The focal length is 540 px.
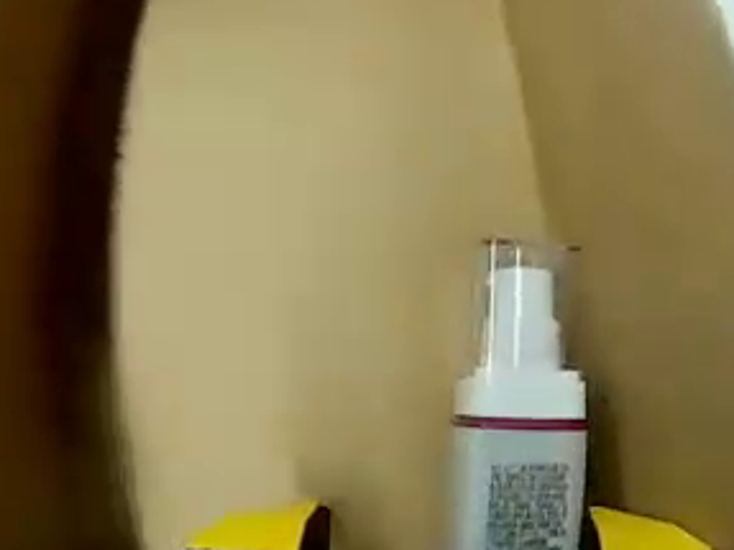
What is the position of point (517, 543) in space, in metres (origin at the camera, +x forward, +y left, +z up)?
(0.096, -0.028, -0.054)

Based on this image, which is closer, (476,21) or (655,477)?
(655,477)

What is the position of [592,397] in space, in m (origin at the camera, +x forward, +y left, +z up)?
(0.123, -0.055, -0.031)

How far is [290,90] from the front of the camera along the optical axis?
153 millimetres

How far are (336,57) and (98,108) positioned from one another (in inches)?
3.11

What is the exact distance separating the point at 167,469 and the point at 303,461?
1.50 inches

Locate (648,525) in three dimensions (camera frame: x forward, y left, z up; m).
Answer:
(0.088, -0.053, -0.051)

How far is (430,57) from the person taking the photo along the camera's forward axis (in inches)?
6.13

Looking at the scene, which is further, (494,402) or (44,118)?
(44,118)

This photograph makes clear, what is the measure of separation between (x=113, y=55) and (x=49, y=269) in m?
0.075

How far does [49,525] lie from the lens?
0.115 metres

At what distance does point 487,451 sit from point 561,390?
0.020 meters

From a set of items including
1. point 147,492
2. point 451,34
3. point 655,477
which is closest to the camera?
point 655,477

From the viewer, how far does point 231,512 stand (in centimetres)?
13.0

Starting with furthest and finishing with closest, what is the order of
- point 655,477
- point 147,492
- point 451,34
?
point 451,34, point 147,492, point 655,477

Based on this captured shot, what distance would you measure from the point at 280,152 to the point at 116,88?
0.211 feet

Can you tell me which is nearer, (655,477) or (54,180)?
(655,477)

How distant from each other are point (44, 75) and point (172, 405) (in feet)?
0.337

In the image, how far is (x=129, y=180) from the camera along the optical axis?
149mm

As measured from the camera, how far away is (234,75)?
0.155 m

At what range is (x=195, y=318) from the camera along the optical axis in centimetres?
14.0

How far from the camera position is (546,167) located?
0.139 metres

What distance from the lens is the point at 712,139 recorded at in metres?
0.065
